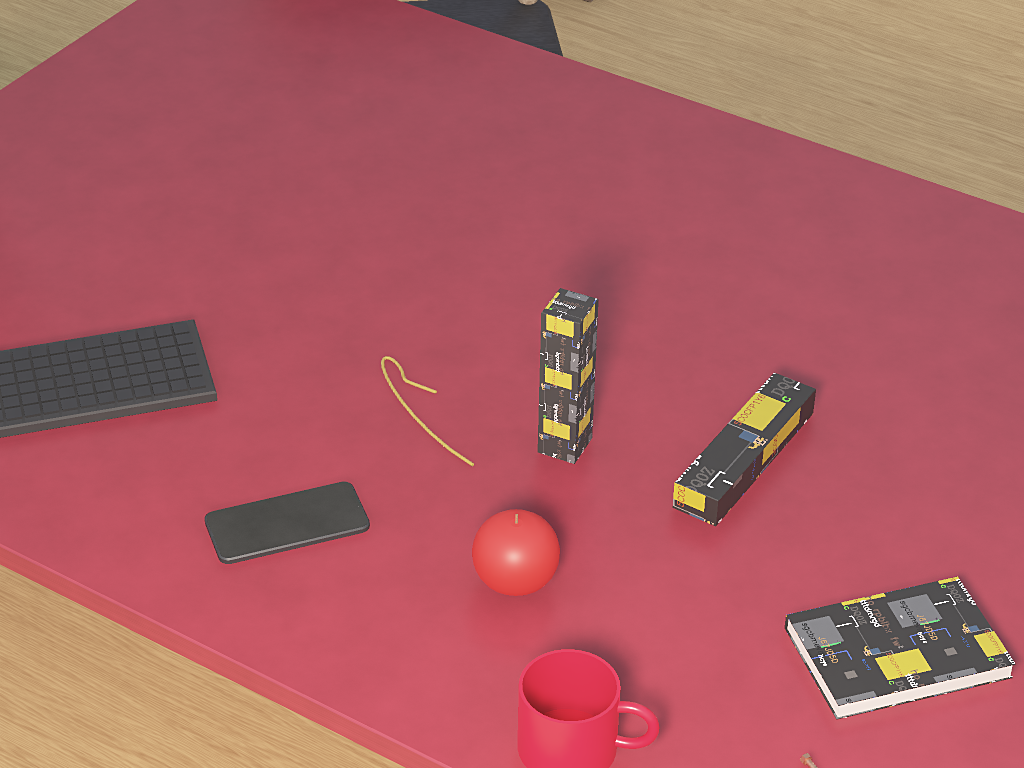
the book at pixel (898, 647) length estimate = 0.2 m.
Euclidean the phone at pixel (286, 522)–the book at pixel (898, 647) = 0.6 m.
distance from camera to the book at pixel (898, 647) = 2.2 m.
